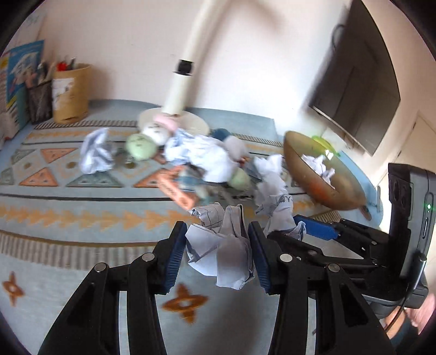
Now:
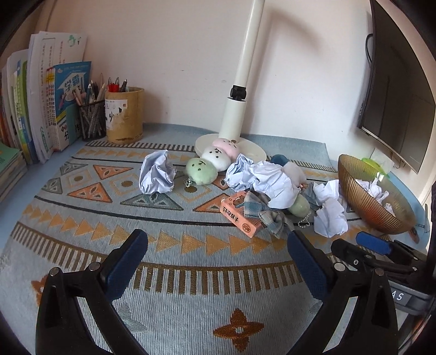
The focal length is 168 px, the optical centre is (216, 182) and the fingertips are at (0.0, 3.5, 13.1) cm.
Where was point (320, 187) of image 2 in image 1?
[262, 161]
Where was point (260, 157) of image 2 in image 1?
[202, 131]
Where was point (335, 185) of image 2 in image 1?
[278, 160]
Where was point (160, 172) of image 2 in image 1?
[99, 151]
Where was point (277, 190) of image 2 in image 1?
[213, 164]
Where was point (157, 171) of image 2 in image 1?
[96, 150]
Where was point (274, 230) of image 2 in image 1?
[210, 203]
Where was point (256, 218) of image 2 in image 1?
[191, 192]
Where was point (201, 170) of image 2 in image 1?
[141, 146]
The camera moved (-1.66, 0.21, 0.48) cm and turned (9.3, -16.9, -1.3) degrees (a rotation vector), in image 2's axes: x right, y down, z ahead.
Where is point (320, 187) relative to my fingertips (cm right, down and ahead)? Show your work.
Match in image 1: (262, 161)
Lens distortion: too large to triangulate
Depth ≈ 23.1 cm
Right of the camera ≈ 16.7 cm
Down from the camera ≈ 0.9 cm
Offset = (right, down, depth) − fingertips = (16.7, 0.9, 23.1) − (0.0, 3.5, 13.1) = (16.7, -2.6, 10.0) cm
Would the fingertips close on that exact spot? no
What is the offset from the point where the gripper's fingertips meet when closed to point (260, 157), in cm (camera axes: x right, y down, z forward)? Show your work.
Match in image 1: (202, 131)
Lens distortion: small
Corrected for the turn = (202, 131) rotated by (-9.3, 16.9, 1.3) degrees = (253, 159)
Shift in x = 253 − 260 = -7 px, too small to triangulate
Depth ≈ 34.1 cm
Right of the camera ≈ 9.2 cm
Down from the camera ≈ -5.1 cm
Offset = (right, down, depth) − fingertips = (9.2, -5.1, 34.1) − (0.0, 3.5, 13.1) = (9.2, -8.6, 21.0) cm
Would the fingertips close on that exact spot? no
